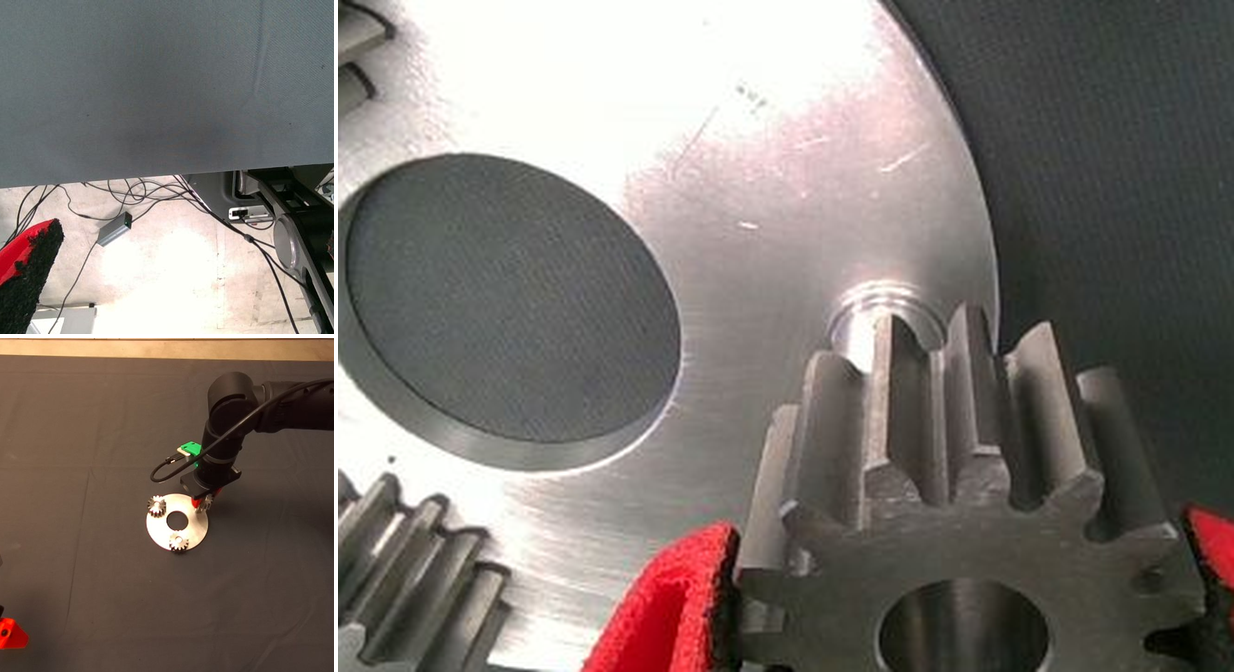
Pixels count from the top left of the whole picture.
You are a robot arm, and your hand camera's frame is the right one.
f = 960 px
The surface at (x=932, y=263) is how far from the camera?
about 124 mm
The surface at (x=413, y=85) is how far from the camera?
about 119 mm
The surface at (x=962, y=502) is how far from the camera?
about 77 mm
